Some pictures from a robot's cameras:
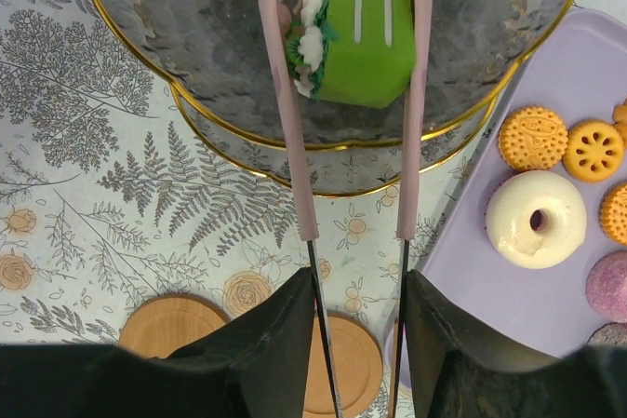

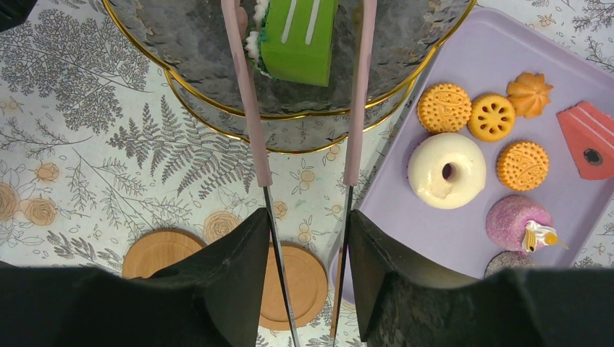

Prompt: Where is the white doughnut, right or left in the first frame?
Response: right

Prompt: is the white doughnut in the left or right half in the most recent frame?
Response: right

